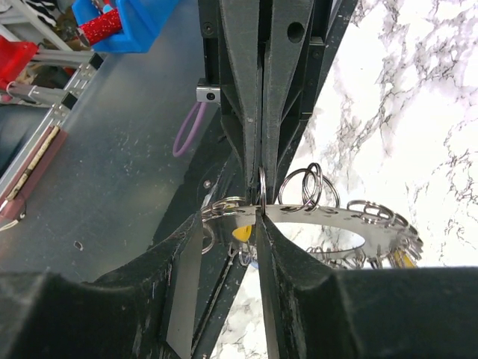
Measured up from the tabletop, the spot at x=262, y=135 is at 242 mm.
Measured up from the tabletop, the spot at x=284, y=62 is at 254 mm.
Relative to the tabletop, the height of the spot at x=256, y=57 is 259 mm.
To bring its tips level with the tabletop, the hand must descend 223 mm.
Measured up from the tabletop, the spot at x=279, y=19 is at 265 mm.
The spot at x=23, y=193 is 20 mm above the tabletop.
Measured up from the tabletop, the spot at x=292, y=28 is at 259 mm.
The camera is 354 mm above the tabletop.
